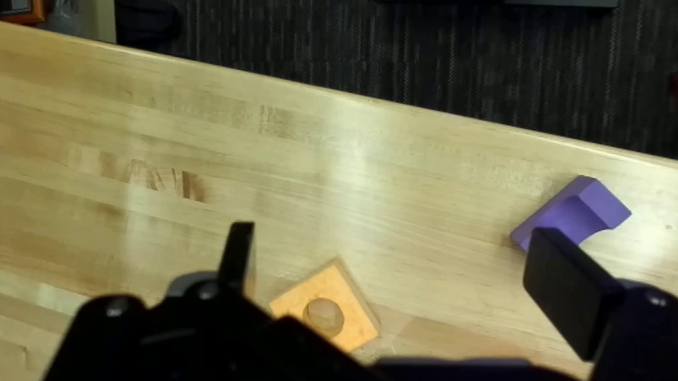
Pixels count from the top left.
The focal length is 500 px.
the spot at 249,58 distance to camera (meters): 1.40
nearest to cam (the spot at 166,281|the spot at 212,26): spot at 166,281
measured depth of the spot at 664,94 (meters): 1.25
3D dist the spot at 308,63 to the spot at 483,234 (meters): 1.02
greater camera distance (the spot at 291,22, the spot at 483,234): spot at 291,22
the spot at 308,63 distance from viewpoint (meters): 1.37
